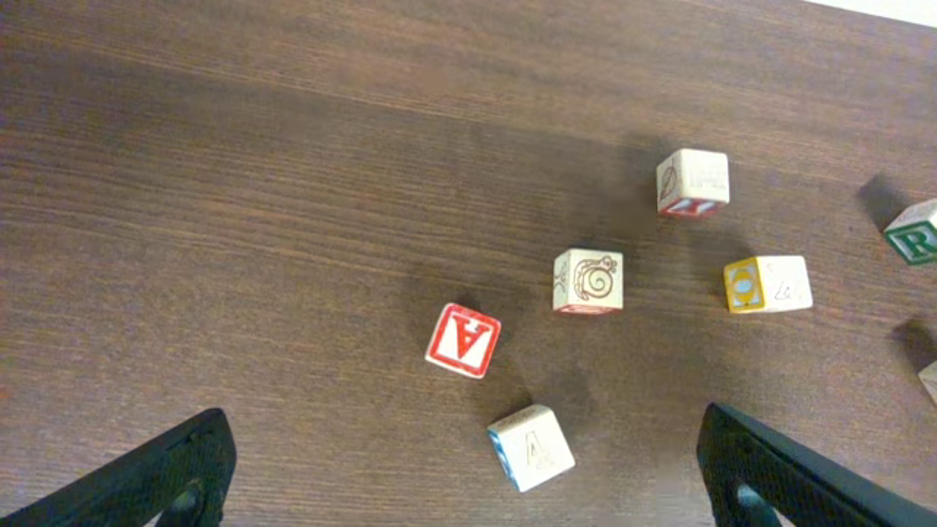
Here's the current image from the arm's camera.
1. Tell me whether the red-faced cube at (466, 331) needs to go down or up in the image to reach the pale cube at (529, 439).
down
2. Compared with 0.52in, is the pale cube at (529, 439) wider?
Yes.
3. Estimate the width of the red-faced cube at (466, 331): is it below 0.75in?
No.
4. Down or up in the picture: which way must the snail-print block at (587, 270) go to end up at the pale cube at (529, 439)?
down
